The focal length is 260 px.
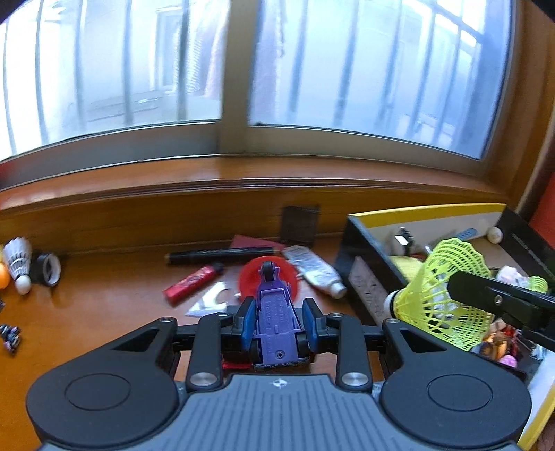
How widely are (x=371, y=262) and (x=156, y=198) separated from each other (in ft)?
0.910

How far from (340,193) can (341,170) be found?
56mm

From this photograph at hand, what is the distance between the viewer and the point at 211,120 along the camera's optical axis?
403mm

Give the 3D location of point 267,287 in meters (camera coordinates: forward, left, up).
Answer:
(0.154, 0.009, -0.027)

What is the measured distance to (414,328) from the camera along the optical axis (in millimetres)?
89

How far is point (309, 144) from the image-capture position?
0.432 m

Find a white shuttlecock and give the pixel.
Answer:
(17, 257)

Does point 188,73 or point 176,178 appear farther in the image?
point 188,73

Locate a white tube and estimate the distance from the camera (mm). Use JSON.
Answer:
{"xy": [316, 271], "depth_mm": 349}

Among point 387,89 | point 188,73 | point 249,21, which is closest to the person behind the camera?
point 249,21

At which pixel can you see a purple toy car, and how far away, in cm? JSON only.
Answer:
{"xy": [276, 312], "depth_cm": 12.9}

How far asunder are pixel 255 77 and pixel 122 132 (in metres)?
0.246

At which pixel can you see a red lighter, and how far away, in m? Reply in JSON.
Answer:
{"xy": [193, 283], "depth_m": 0.301}

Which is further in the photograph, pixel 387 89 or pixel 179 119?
pixel 387 89

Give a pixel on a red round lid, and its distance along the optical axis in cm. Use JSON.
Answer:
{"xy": [250, 278], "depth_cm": 30.0}

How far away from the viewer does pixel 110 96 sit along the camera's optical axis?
38.7 centimetres

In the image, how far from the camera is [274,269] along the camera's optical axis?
0.162 metres

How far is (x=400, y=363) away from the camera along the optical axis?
69 mm

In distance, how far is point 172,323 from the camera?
0.303ft

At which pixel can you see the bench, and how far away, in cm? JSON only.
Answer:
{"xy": [114, 312], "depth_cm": 25.9}

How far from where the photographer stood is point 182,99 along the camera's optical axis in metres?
0.442

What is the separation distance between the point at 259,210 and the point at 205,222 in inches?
3.06

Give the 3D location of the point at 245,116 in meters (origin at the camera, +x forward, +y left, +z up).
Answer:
(0.372, 0.057, 0.197)
